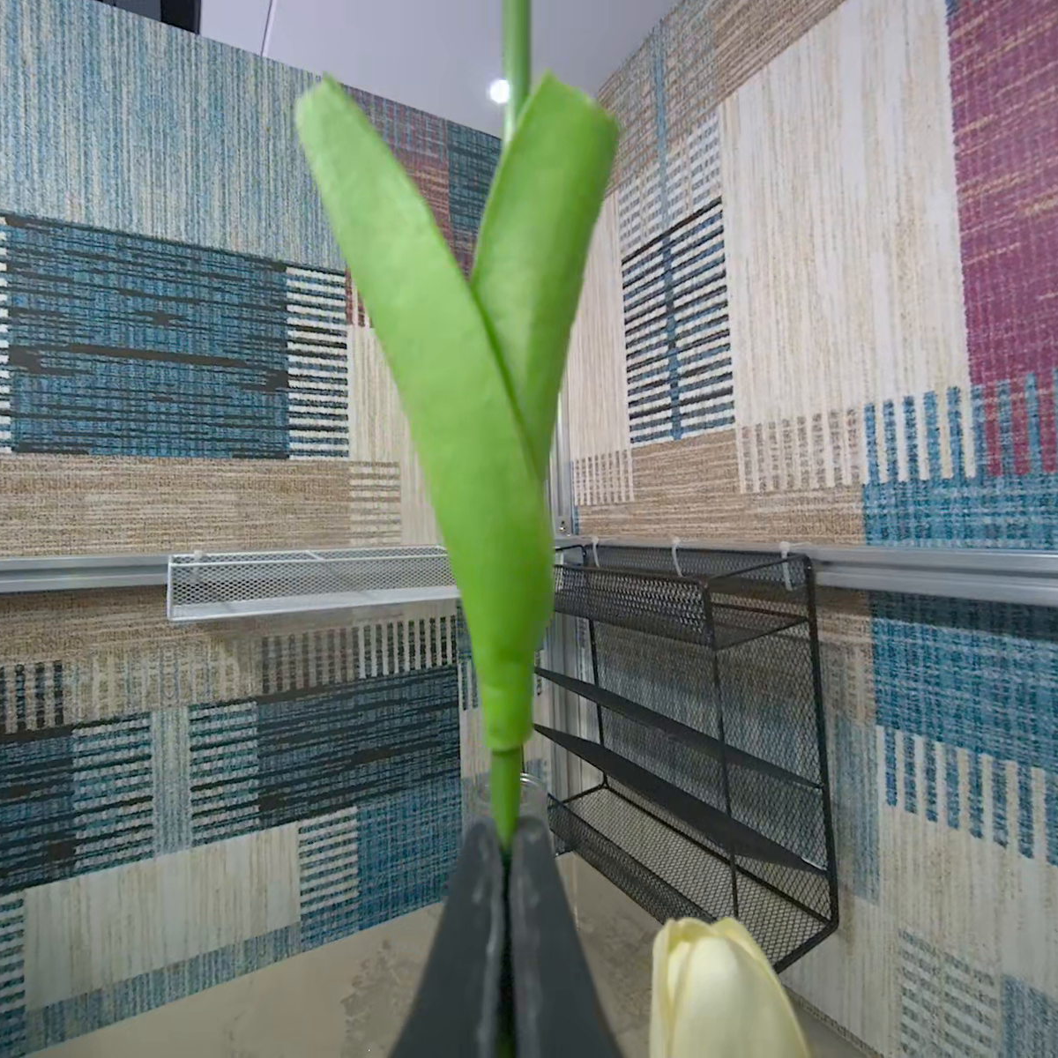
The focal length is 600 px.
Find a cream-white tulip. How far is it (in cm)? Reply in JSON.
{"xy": [721, 1011], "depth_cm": 12.8}
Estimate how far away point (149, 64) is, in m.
0.627
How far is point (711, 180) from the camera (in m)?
0.609
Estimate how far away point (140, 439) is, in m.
0.624
